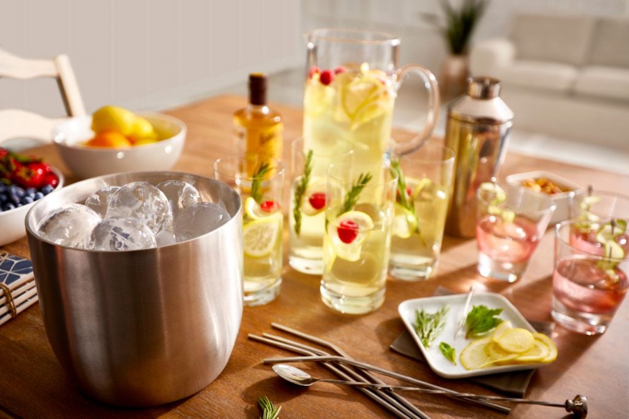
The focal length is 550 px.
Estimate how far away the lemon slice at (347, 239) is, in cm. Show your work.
Endpoints: (352, 210), (352, 261)
Physical size ≈ 7.1 cm
Size in the image = 261 - 210 = 51 px
Distance = focal length · physical size / size in the image = 550 · 7.1 / 51 = 76.6 cm
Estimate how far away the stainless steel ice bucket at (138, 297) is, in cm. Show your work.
Endpoints: (133, 173), (133, 407)
Physical size ≈ 23.4 cm
Size in the image = 407 - 173 = 234 px
Distance = focal length · physical size / size in the image = 550 · 23.4 / 234 = 55.0 cm
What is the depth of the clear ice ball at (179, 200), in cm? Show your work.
Endpoints: (158, 183), (176, 216)
Physical size ≈ 4.5 cm
Size in the image = √((176 - 158)² + (216 - 183)²) = 38 px
Distance = focal length · physical size / size in the image = 550 · 4.5 / 38 = 65.1 cm
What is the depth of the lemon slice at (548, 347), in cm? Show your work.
Endpoints: (542, 333), (550, 363)
Physical size ≈ 3.9 cm
Size in the image = √((550 - 542)² + (363 - 333)²) = 31 px
Distance = focal length · physical size / size in the image = 550 · 3.9 / 31 = 69.2 cm
